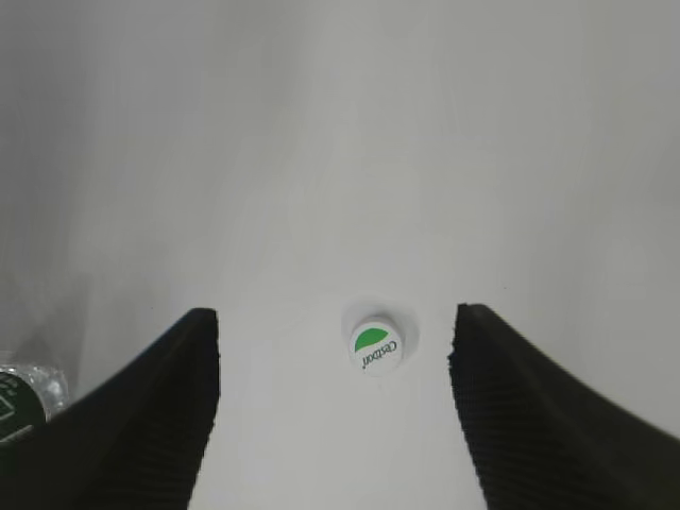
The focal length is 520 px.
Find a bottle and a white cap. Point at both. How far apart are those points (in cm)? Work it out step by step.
Bottle: at (34, 392), depth ≈ 29.8 cm
White cap: at (376, 344), depth ≈ 29.3 cm
Offset in the image plane ≈ 19.5 cm
Depth offset = 29.8 − 29.3 = 0.5 cm
Distance = √(offset in the image plane² + depth offset²) = √(19.5² + 0.5²) = 19.5 cm
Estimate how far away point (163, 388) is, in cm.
8.7
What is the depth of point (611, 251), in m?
0.286
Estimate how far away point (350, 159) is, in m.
0.302
